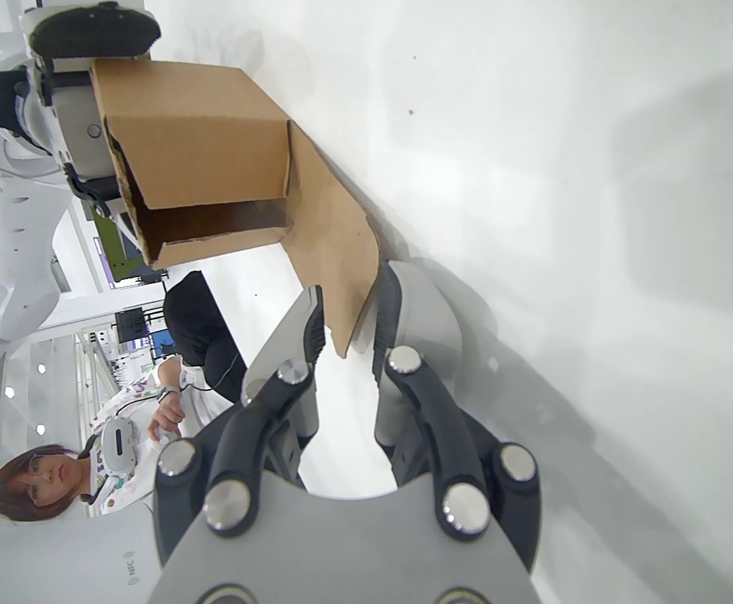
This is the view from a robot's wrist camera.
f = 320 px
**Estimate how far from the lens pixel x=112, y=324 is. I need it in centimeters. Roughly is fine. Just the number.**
540

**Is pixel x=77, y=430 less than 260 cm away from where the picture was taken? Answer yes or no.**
no

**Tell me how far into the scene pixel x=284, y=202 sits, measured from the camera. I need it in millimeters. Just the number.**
173

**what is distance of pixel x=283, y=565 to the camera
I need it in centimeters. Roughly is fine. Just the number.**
5

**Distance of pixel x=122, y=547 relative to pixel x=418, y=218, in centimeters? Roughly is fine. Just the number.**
54

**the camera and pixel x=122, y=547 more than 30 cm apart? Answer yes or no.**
yes

